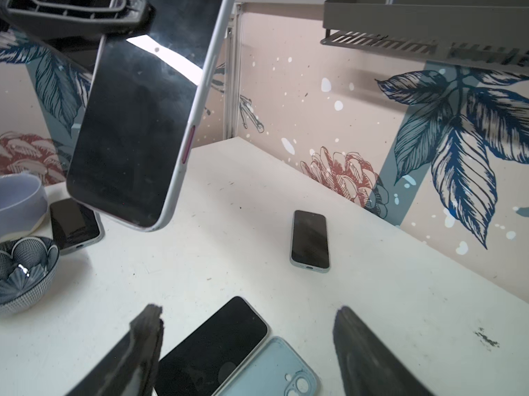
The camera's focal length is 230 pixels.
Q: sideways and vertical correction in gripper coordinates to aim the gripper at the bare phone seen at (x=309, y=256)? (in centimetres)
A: right by 11.6 centimetres and down by 22.3 centimetres
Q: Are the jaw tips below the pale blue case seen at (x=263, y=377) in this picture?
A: no
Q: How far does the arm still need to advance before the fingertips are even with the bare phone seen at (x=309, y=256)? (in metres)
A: approx. 0.272 metres
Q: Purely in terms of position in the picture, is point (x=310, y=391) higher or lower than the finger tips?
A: lower
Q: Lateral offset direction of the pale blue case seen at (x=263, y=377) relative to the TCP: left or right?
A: right
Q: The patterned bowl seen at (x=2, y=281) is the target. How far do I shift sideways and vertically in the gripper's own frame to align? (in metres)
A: left by 0.351 metres and down by 0.178 metres
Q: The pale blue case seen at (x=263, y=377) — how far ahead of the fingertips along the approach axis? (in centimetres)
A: approx. 9.5 centimetres
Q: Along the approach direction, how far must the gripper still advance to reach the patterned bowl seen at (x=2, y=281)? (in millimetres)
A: approx. 182 millimetres
